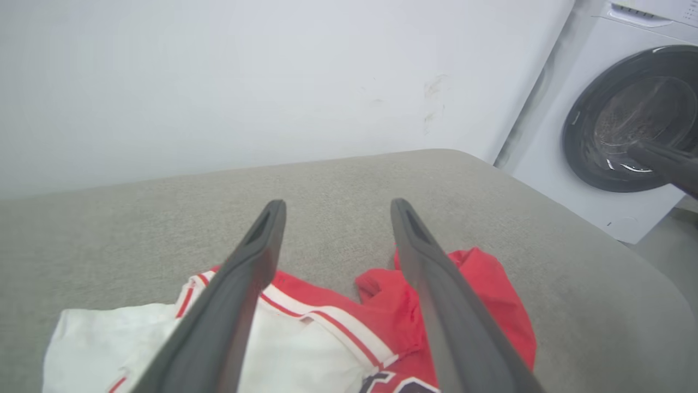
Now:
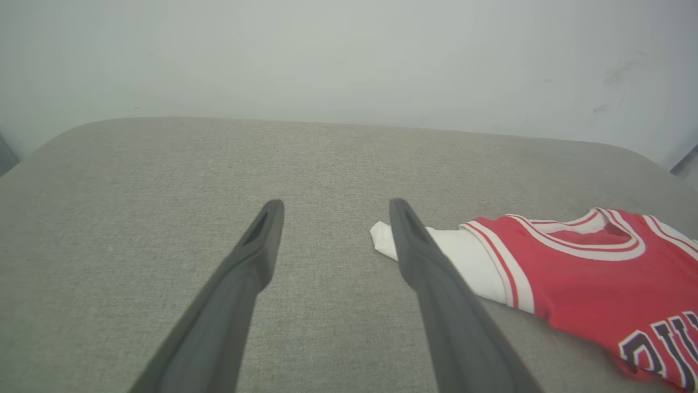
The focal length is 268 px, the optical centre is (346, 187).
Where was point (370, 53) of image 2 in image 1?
[178, 91]
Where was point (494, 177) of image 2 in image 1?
[318, 212]
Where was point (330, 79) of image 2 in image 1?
[135, 126]
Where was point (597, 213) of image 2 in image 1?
hidden
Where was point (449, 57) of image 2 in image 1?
[274, 87]
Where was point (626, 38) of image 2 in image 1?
[432, 56]
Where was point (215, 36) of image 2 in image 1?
out of view
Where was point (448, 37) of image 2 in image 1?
[266, 68]
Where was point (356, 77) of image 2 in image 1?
[169, 119]
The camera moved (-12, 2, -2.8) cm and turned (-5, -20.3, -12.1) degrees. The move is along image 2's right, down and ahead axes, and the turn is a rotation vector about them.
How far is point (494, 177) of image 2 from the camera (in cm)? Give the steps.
In image 1: (318, 212)
Lens distortion: small
With the camera's turn undone = (318, 212) rotated by (5, 20.3, 12.1) degrees = (411, 192)
Shift in x = 411 − 494 = -83 px
Pixels from centre = 411 − 346 = 65 px
Depth = (focal length × move right − pixels from centre × move ahead) ÷ shift = (268 × (-12) − 65 × (-2.8)) ÷ (-83) = (-3216 − (-182)) ÷ (-83) = -3034 ÷ (-83) = 36.6 cm
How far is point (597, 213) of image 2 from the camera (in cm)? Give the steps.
In image 1: hidden, so can't triangulate
Estimated depth ≈ 31.6 cm
